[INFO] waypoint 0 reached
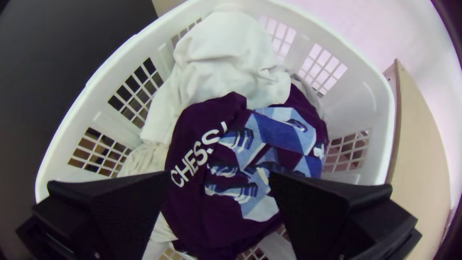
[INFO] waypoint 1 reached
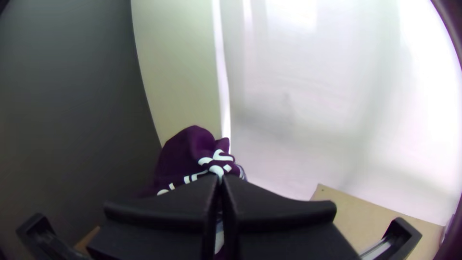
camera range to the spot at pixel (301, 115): 48.8 centimeters.
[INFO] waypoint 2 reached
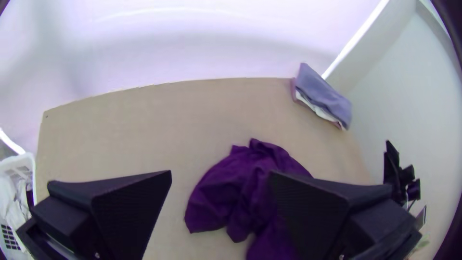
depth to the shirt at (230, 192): 30.2 centimeters.
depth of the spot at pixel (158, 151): 36.8 centimeters.
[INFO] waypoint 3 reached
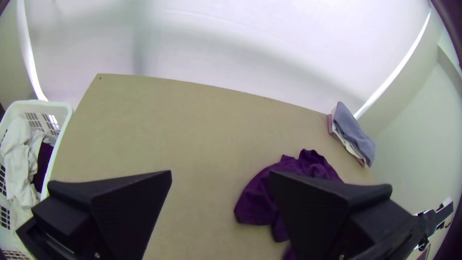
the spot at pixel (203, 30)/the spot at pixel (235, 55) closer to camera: The spot at pixel (203, 30).
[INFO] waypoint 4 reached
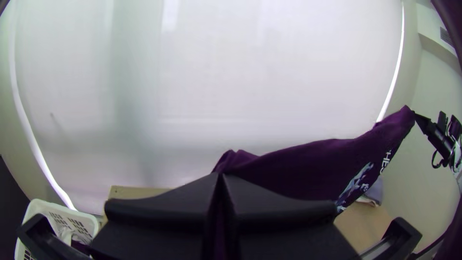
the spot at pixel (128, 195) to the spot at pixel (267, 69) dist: 59.5 centimeters.
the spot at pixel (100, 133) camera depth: 43.0 centimeters.
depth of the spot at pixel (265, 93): 48.7 centimeters.
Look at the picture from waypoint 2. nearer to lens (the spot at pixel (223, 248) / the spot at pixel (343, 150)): The spot at pixel (223, 248).
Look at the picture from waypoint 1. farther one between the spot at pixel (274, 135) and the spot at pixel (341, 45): The spot at pixel (274, 135).
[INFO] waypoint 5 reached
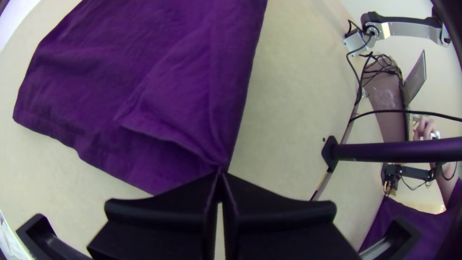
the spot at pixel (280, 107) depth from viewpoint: 22.1 centimeters.
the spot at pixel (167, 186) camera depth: 16.2 centimeters.
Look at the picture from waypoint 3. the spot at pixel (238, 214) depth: 29.1 centimeters.
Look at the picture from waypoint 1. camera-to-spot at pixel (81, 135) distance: 62.5 centimeters.
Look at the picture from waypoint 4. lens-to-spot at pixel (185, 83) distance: 42.1 centimeters.
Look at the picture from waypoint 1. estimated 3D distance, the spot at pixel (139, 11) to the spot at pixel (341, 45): 87.4 centimeters.
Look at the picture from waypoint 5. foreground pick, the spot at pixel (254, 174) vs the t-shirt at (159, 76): The t-shirt at (159, 76).
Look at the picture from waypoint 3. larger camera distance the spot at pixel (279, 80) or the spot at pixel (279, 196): The spot at pixel (279, 80).
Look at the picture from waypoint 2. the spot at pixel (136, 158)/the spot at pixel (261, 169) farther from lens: The spot at pixel (136, 158).
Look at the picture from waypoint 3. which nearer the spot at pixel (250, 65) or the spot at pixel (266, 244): The spot at pixel (266, 244).
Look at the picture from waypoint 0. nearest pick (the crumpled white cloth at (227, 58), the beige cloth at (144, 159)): The crumpled white cloth.
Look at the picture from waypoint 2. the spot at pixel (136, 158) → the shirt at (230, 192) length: 22.3 centimeters.
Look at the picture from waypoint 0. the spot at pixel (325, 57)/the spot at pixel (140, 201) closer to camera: The spot at pixel (140, 201).
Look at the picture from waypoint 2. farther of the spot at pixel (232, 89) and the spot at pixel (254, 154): The spot at pixel (232, 89).
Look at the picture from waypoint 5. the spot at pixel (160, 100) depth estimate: 15.9 centimeters.
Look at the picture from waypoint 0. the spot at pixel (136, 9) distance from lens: 56.5 centimeters.
